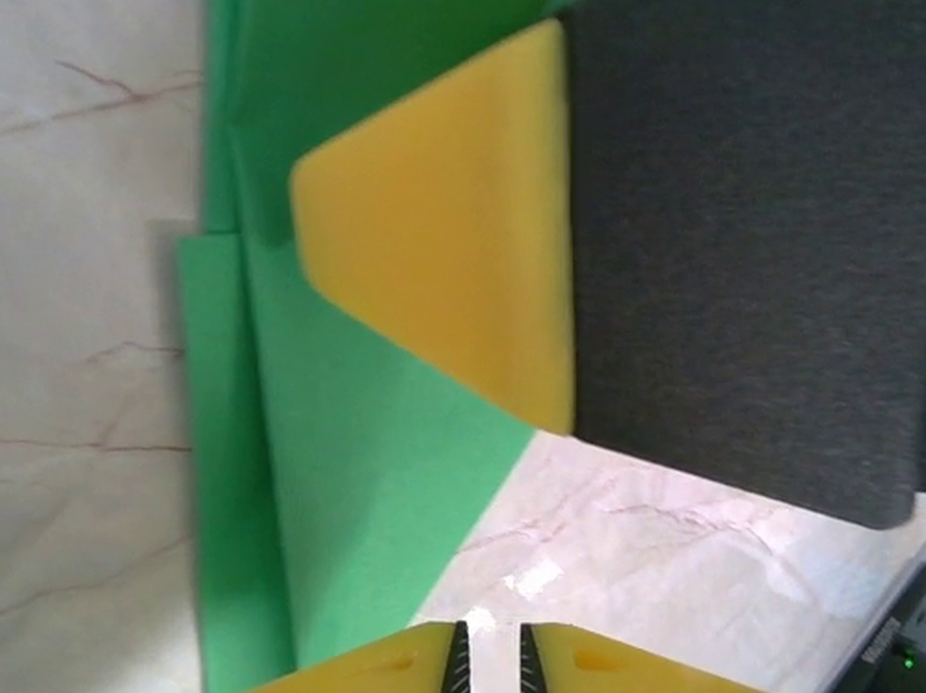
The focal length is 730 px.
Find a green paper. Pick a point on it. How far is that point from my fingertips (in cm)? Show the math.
Where the fingertips would meet: pixel (494, 659), depth ≈ 9.3 cm
Green paper: pixel (240, 571), depth ≈ 10.2 cm
Ahead = object depth - fingertip depth = 10.2 - 9.3 = 0.9 cm
Right of the fingertips ≈ -3.5 cm
Down from the fingertips ≈ -0.9 cm
Straight-line distance = √(ahead² + right² + down²) = √(0.9² + (-3.5)² + (-0.9)²) = 3.7 cm
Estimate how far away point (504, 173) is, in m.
0.061
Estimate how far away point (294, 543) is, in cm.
10.7
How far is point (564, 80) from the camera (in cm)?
5.7
